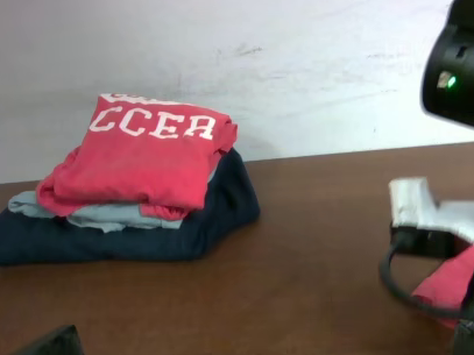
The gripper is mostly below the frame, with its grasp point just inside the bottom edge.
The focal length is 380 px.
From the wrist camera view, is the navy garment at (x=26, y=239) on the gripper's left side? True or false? true
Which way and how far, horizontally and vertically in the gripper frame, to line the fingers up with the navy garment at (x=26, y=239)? left 27 centimetres, down 14 centimetres
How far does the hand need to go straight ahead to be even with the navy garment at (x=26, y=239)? 28 centimetres
